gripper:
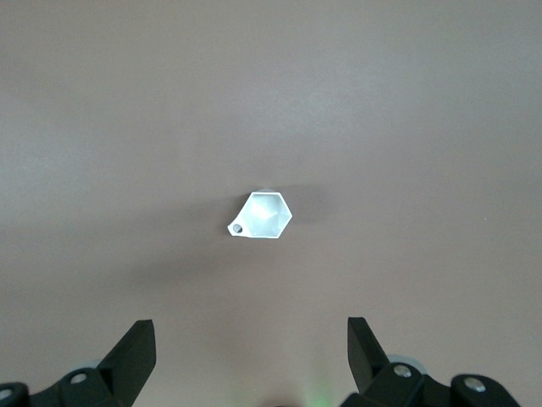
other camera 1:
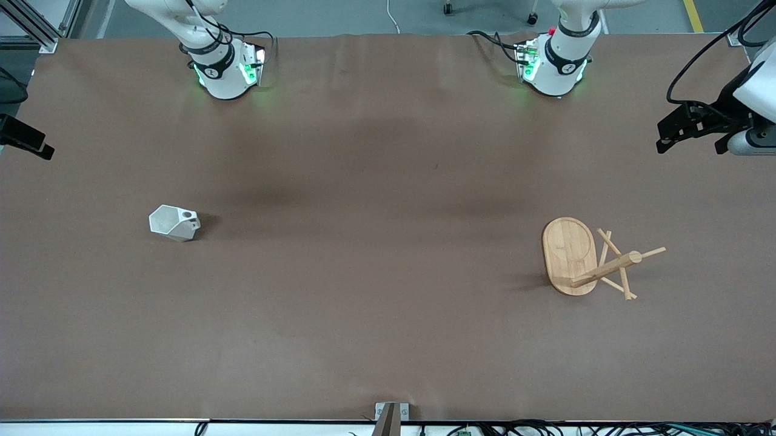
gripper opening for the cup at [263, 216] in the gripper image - 0.09m
